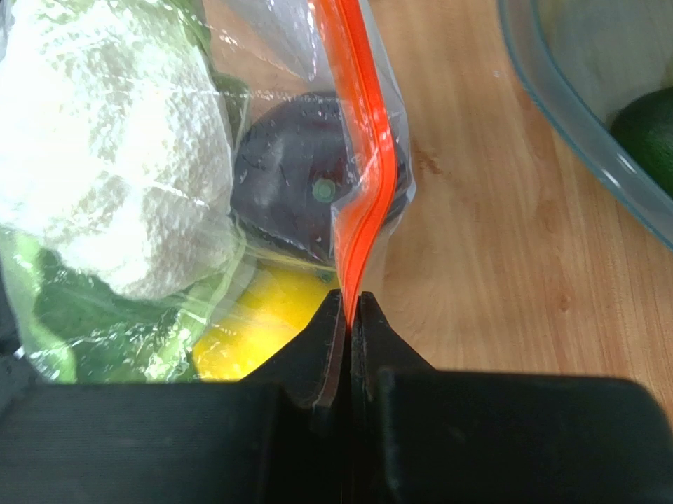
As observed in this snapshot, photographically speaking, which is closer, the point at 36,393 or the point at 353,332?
the point at 36,393

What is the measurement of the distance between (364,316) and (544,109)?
4.45 inches

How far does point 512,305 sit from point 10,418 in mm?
254

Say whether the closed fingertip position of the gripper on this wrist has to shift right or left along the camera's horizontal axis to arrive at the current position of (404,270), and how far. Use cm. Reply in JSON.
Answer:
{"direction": "right", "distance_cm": 3.7}

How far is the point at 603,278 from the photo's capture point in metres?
0.245

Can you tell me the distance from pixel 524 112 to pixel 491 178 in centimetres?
3.9

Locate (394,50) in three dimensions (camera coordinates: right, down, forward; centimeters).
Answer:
(3.2, -11.2, 24.9)

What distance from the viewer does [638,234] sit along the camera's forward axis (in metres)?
0.239

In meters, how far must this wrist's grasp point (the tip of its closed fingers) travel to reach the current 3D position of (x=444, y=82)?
0.158

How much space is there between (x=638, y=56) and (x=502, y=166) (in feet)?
0.289

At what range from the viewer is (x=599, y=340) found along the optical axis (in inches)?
9.79

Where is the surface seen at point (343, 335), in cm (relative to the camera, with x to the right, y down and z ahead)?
(0.2, 2.0, 10.7)

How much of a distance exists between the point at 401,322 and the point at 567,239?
104mm

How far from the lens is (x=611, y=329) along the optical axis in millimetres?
247

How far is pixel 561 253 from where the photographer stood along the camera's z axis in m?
0.247

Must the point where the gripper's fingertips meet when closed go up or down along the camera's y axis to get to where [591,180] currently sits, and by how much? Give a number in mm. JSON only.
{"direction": "up", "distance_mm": 56}

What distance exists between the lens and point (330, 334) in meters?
0.105

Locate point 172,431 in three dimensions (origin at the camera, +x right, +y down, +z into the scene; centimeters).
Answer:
(-1.2, 1.3, 3.3)

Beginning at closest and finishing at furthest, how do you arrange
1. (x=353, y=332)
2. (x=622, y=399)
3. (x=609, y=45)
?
(x=622, y=399), (x=353, y=332), (x=609, y=45)

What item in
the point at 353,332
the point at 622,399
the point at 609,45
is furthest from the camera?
the point at 609,45

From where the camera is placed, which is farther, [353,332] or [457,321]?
[457,321]

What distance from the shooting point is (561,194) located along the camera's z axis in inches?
9.58

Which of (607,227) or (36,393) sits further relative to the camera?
(607,227)

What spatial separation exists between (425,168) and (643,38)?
0.129 m

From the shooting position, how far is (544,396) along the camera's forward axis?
0.033 meters

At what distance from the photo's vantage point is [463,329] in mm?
261

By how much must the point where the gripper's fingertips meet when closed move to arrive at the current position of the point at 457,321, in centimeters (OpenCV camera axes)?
(6.7, 2.4, 11.2)
